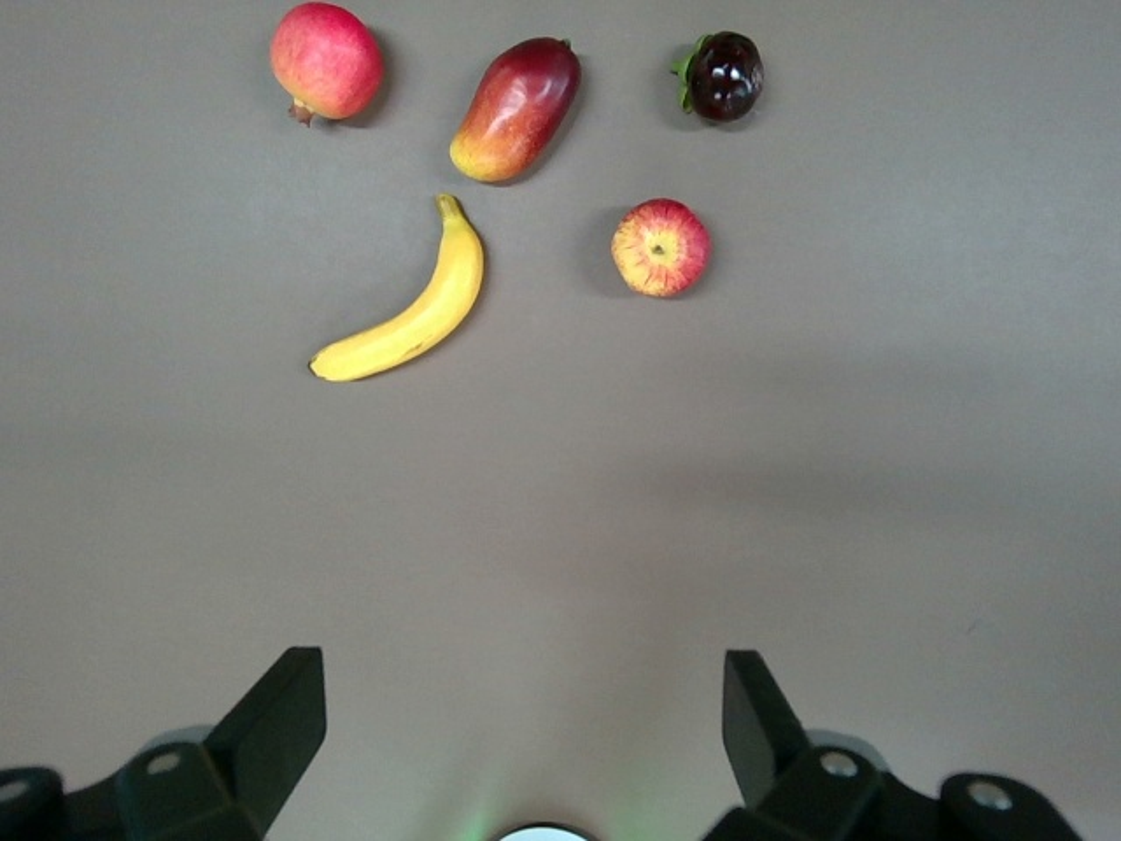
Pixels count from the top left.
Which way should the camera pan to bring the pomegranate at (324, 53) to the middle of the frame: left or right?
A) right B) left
B
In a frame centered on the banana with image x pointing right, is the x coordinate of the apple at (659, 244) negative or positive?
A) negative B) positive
B
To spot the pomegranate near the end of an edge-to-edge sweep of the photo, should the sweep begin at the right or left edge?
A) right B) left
A
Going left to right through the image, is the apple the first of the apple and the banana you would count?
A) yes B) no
B
